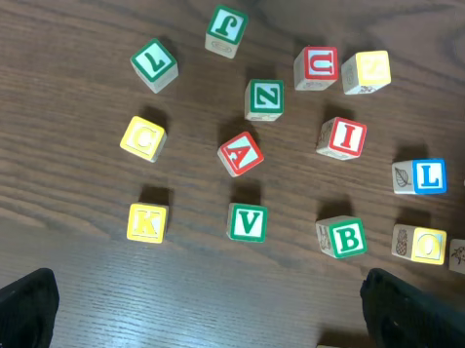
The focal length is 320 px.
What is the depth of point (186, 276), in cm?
29.4
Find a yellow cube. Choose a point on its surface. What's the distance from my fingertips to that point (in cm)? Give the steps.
Where the fingertips would meet: pixel (203, 288), depth ≈ 9.5 cm
Yellow cube: pixel (368, 71), depth ≈ 28.0 cm
Ahead = object depth − fingertip depth = 28.0 − 9.5 = 18.5 cm
Right of the fingertips ≈ 14.5 cm
Down from the fingertips ≈ -12.7 cm
Distance = √(ahead² + right² + down²) = √(18.5² + 14.5² + (-12.7)²) = 26.7 cm
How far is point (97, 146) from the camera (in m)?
0.30
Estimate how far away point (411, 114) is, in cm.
31.1
